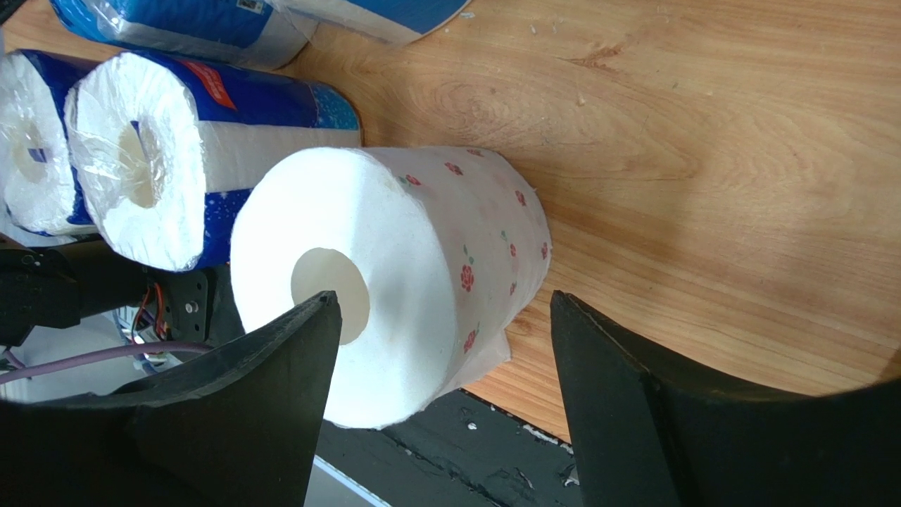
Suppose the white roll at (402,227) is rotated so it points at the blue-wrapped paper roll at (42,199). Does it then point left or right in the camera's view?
left
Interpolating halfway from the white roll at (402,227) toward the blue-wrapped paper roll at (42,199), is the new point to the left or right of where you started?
left
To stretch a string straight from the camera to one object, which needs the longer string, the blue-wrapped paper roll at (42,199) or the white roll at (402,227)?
the blue-wrapped paper roll
